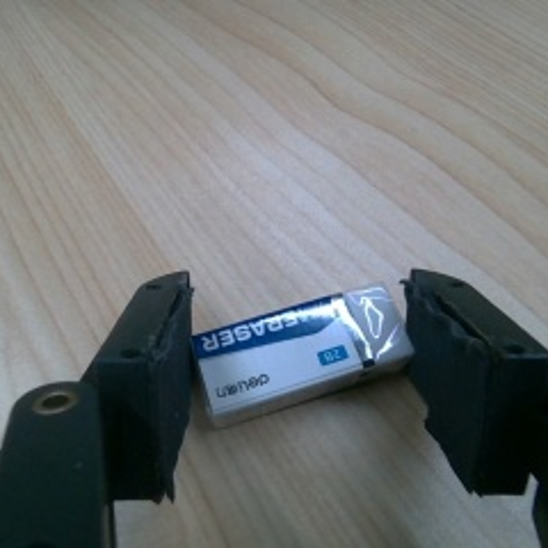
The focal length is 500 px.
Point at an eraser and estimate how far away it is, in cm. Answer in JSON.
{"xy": [295, 355], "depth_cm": 8.4}
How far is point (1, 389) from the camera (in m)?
0.107
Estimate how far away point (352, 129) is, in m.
0.147
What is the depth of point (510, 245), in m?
0.126
